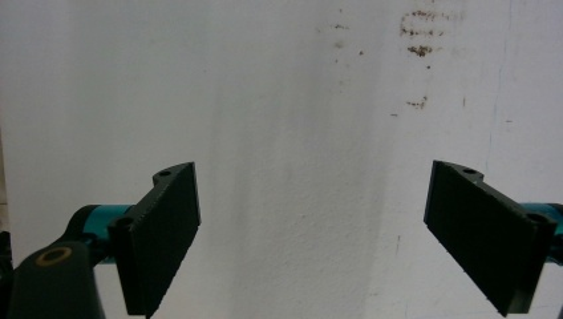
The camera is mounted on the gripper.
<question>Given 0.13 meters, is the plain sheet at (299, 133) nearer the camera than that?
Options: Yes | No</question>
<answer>No</answer>
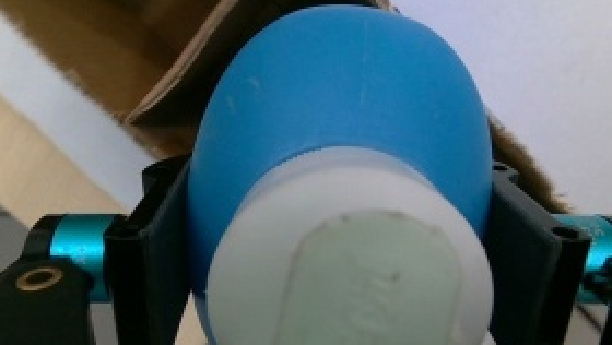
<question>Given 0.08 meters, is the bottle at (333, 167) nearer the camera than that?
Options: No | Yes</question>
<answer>Yes</answer>
